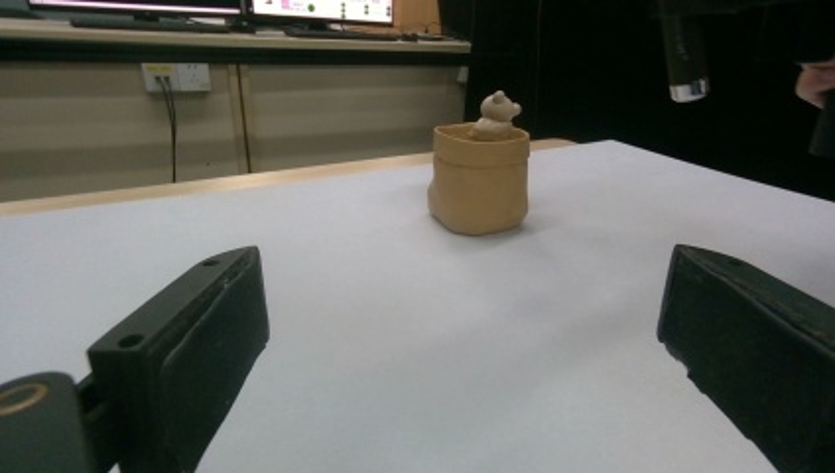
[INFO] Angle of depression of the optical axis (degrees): 27
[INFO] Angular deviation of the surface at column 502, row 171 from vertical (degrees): 1
